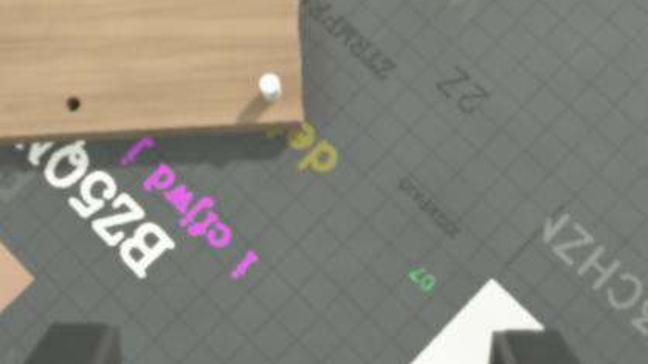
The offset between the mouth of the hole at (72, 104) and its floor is 0.4 in.
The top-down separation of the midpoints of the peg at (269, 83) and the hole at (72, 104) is 2.8 in.
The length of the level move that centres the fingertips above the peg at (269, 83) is 3.3 in.
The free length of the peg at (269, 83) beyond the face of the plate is 0.4 in.
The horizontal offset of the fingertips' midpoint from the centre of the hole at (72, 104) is 4.6 in.
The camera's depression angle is 81°.
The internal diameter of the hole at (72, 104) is 0.2 in.
